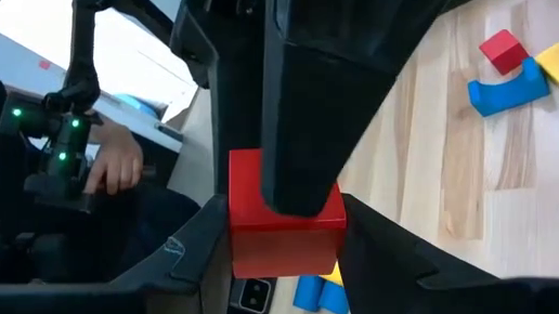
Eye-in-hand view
pixel [169, 140] or pixel [247, 82] nearer to camera
Use a full sentence.
Answer: Depth-wise, of pixel [169, 140] and pixel [247, 82], the nearer is pixel [247, 82].
what is distance of pixel [502, 65] to the camera
Round it. Use a full sentence.
Answer: Measured from the camera, pixel [502, 65] is 39 cm away.
what depth is pixel [542, 138] at
Round it. Use a full sentence.
Answer: Judging by eye, pixel [542, 138] is 34 cm from the camera.
Could you check which is nearer to the camera, pixel [4, 5] or pixel [463, 166]? Use a full sentence.
Answer: When pixel [4, 5] and pixel [463, 166] are compared by distance to the camera, the closer is pixel [463, 166].
Could you estimate how far pixel [40, 12] is from the camera? Round it. Use a full sentence.
Answer: The depth at pixel [40, 12] is 274 cm.
Determine the distance from pixel [4, 5] to pixel [247, 82]. Round it. Use a full sentence.
Answer: The distance separating pixel [4, 5] and pixel [247, 82] is roughly 351 cm.
If you stretched a string from pixel [169, 140] straight to pixel [463, 166], how long would it be? Round it. Use a full sentence.
Answer: The actual distance between pixel [169, 140] and pixel [463, 166] is close to 370 cm.
